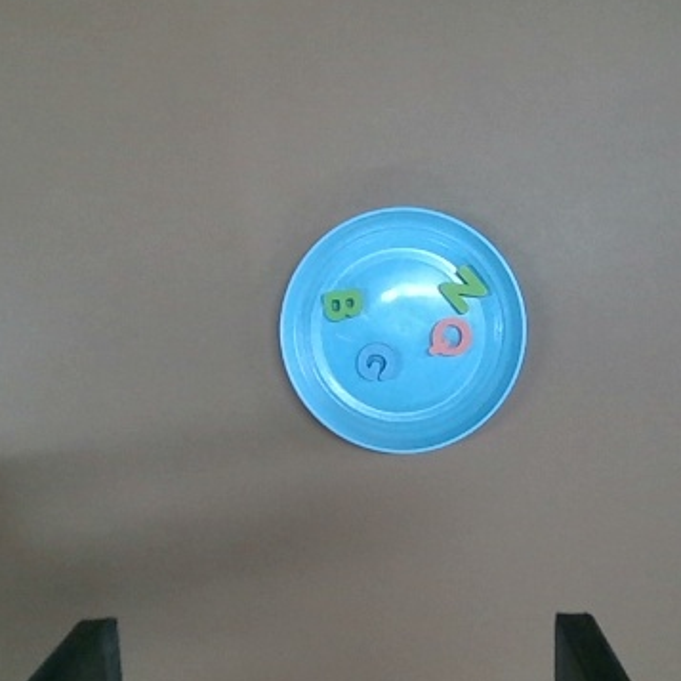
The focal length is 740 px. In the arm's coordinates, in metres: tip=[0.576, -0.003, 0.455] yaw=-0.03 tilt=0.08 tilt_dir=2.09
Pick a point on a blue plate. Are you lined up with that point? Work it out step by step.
Blue plate: at (401, 416)
Where the gripper would land: (390, 405)
Offset right in the image: about 0.009 m
Offset up in the image: about -0.010 m
Image right, in the arm's axes = (cos(yaw), sin(yaw)) = (cos(-0.03), sin(-0.03)) = (1.000, -0.030)
Image up, in the arm's axes = (-sin(yaw), cos(yaw)) = (0.030, 1.000)
Move = offset right * image right + offset up * image up = 0.009 * (1.000, -0.030) + (-0.010) * (0.030, 1.000) = (0.009, -0.010) m
Target = tip + move = (0.576, -0.003) + (0.009, -0.010) = (0.585, -0.013) m
Length of the move = sqrt(0.009^2 + (-0.010)^2) = 0.013 m
Lined up (within 0.02 m)? 0.013 < 0.02, so yes
